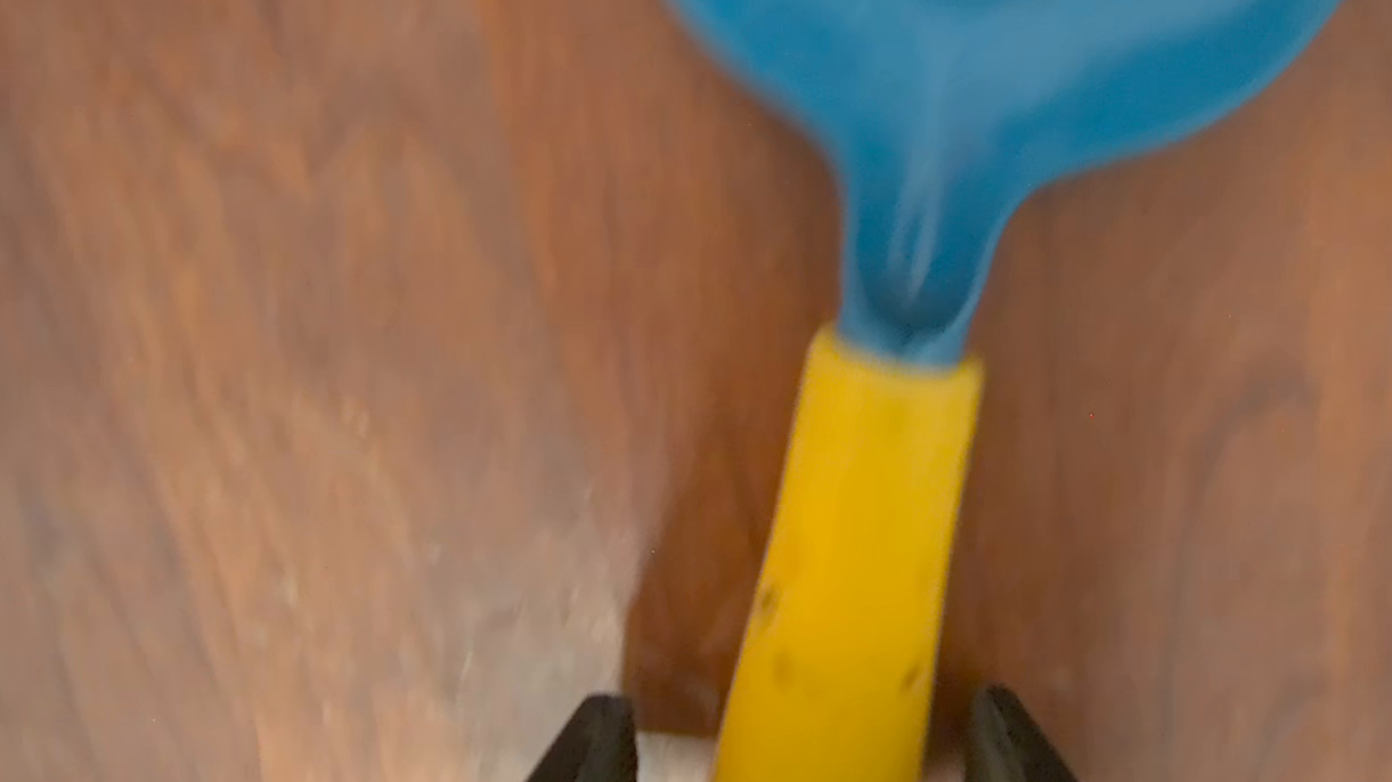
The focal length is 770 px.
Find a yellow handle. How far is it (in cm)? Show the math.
Location: (828, 707)
Edges: (739, 662), (928, 697)
Apparent span = √((928 − 739)² + (697 − 662)²) = 192 px
True span ≈ 2.0 cm
Distance = focal length × true span / apparent span = 770 × 2.0 / 192 = 8.0 cm
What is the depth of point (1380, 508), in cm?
8.6
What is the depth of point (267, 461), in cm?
9.7
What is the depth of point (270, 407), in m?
0.095
